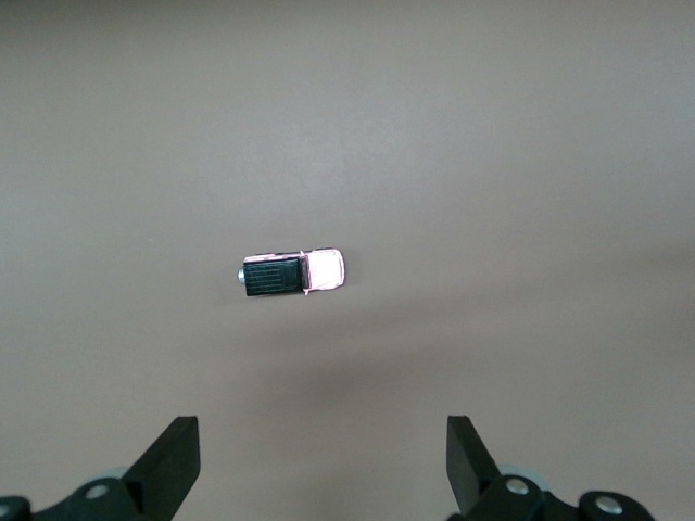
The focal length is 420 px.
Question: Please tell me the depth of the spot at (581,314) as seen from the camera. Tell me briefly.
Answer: 56.1 centimetres, roughly.

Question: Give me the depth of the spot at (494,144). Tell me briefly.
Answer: About 53.6 centimetres from the camera.

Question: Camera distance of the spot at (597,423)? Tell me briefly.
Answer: I'd estimate 57.6 centimetres.

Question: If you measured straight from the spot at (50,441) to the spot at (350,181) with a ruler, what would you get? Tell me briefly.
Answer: Around 54.1 centimetres, point to point.

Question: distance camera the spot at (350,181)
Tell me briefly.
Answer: About 54.1 centimetres from the camera.

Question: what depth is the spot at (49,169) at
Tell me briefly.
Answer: The spot at (49,169) sits about 53.6 centimetres away.

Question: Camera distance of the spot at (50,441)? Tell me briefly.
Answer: Depth: 57.4 centimetres.

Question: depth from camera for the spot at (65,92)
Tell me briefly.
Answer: Roughly 52.5 centimetres.

